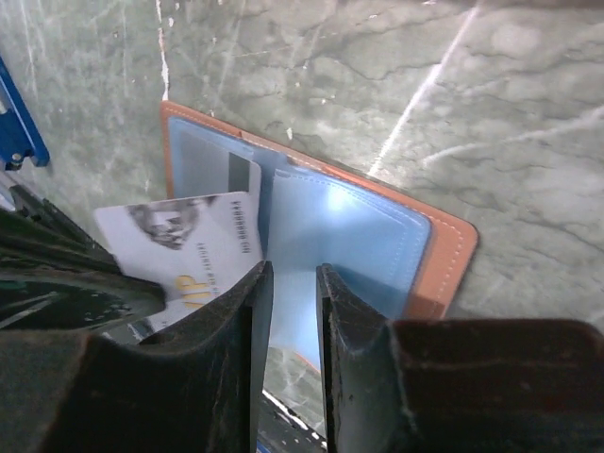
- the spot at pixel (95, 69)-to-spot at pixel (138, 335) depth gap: 4.2 inches
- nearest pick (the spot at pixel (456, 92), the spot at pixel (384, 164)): the spot at pixel (456, 92)
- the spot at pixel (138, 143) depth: 8.8 inches
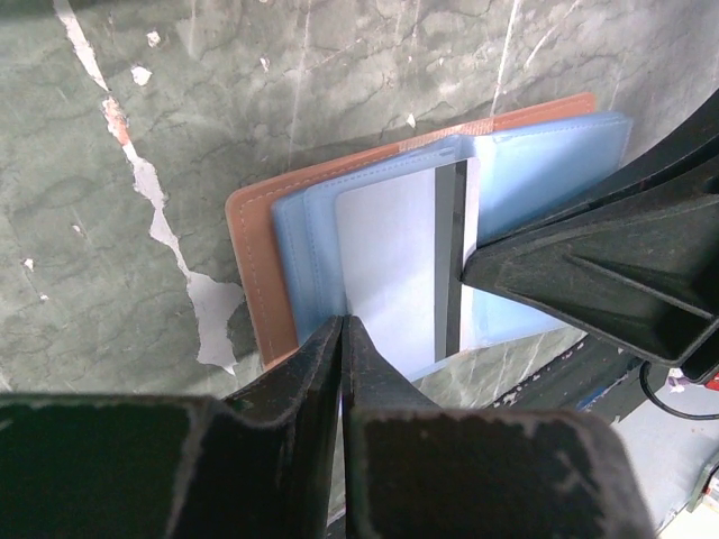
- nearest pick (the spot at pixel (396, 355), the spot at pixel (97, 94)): the spot at pixel (97, 94)
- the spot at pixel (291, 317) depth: 5.8 inches
